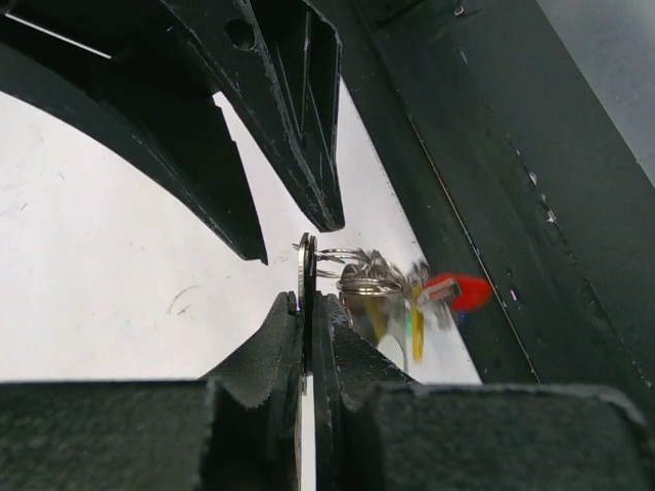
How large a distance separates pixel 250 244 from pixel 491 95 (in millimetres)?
271

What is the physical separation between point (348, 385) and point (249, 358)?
0.079 ft

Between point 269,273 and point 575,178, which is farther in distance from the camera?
point 269,273

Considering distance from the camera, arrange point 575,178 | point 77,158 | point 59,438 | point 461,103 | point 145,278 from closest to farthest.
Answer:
point 59,438
point 575,178
point 461,103
point 145,278
point 77,158

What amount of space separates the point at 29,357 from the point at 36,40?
18.63 inches

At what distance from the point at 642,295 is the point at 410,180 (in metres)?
0.185

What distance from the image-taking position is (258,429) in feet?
0.142

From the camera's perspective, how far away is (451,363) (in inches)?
13.42

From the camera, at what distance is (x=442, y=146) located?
0.371 meters

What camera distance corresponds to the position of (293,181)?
0.509ft

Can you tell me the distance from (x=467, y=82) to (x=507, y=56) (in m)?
0.035

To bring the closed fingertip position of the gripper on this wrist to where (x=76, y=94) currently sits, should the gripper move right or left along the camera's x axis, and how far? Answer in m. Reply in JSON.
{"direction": "left", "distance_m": 0.076}

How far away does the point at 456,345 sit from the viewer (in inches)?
13.49

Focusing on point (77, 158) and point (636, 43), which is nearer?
point (636, 43)

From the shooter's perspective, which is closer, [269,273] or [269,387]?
[269,387]

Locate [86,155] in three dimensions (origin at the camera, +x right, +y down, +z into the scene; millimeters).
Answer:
(-278, -103, 505)

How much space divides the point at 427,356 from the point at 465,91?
21.8cm

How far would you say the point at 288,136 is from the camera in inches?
5.81

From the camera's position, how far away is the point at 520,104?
0.352 metres

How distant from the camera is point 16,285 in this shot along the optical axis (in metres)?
0.510

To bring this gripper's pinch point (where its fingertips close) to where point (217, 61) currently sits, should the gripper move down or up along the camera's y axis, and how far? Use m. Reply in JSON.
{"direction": "up", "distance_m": 0.074}

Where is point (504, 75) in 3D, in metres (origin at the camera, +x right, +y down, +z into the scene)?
(0.142, -0.137, 0.359)

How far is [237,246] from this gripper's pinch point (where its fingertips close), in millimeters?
47

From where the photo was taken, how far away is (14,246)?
20.56 inches

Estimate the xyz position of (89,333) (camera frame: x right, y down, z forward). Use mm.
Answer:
(-253, 94, 463)

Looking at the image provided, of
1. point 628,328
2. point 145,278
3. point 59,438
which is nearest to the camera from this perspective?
point 59,438

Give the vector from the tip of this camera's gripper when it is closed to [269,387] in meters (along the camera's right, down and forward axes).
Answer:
(-0.005, 0.002, -0.080)
